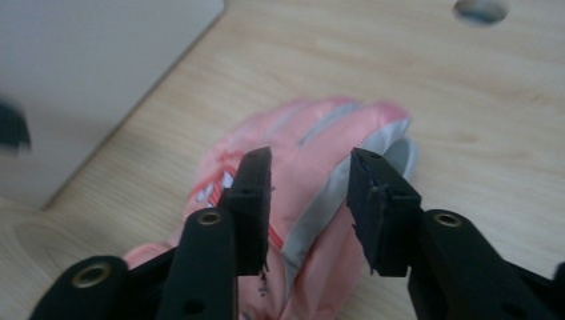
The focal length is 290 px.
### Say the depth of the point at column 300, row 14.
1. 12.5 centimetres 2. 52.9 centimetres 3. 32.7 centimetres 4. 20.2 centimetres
3.

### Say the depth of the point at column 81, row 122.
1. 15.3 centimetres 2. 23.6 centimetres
2.

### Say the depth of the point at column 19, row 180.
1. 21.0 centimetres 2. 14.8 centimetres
1.

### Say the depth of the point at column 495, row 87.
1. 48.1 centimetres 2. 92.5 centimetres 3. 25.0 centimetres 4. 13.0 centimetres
3.

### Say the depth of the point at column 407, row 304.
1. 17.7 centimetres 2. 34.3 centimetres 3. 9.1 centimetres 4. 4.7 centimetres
1.

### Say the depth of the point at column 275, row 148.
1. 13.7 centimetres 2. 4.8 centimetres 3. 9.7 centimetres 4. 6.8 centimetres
1.

